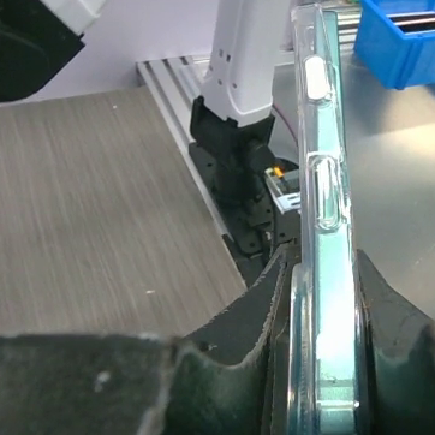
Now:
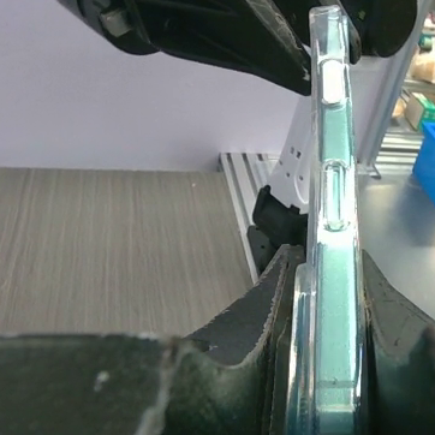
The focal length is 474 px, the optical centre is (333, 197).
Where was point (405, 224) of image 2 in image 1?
[356, 112]
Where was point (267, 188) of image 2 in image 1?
[200, 99]
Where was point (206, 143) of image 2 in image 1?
[118, 53]
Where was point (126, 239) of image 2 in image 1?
[52, 185]
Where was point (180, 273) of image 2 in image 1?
[125, 211]
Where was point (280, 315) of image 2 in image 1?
on the gripper
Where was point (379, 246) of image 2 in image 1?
hidden
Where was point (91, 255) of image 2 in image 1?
[16, 211]
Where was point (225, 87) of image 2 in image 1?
out of view
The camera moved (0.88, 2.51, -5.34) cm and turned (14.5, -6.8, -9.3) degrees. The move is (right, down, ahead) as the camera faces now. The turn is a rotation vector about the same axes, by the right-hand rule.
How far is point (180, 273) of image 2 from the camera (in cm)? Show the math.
Same point in image 1: (125, 211)
Lens distortion: small
Corrected for the turn = (125, 211) rotated by (-14.5, 6.8, 9.3) degrees = (175, 301)
Shift in y = 301 - 273 = 28 px
Pixels from centre = 301 - 197 = 104 px
Depth = (focal length × move down - pixels from centre × move ahead) / shift = (474 × 2.51 - 104 × (-5.34)) / 28 = (1189.74 - (-555.36)) / 28 = 1745.1 / 28 = 62.3 cm
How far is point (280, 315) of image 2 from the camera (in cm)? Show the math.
Same point in image 1: it moves with the camera, so can't triangulate
Depth ≈ 9.0 cm
